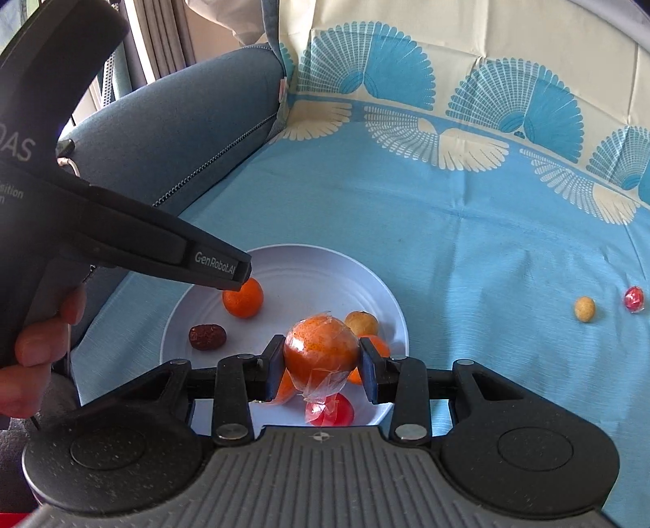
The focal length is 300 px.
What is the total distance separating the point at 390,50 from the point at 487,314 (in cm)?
46.1

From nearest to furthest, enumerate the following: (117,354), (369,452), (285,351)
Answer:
(369,452), (285,351), (117,354)

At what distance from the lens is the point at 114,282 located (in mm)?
283

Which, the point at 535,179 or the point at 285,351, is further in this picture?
the point at 535,179

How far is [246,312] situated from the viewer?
0.251 meters

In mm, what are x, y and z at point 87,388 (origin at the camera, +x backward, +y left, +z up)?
(-200, 214, -107)

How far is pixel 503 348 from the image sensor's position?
0.223m

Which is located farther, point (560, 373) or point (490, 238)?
point (490, 238)

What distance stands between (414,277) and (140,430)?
27.0 centimetres

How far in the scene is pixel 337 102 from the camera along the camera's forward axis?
50.9cm

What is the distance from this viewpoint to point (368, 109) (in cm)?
50.2

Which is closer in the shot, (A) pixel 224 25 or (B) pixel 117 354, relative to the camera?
(B) pixel 117 354

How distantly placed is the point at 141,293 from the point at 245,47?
1.770 ft

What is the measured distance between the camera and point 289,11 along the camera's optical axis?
1.417 ft

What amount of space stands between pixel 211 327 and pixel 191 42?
38.39 inches

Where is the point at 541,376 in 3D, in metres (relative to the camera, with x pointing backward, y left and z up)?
(-0.200, -0.188, -0.090)

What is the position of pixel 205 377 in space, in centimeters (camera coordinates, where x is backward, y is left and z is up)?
(-8.8, 3.7, -3.4)

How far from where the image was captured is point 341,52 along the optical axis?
0.447 meters

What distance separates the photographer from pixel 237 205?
0.357m

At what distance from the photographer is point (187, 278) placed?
0.101 metres

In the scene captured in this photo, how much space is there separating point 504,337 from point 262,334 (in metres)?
0.211

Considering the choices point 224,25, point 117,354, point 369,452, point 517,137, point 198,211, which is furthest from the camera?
point 224,25

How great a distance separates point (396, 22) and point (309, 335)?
542 mm
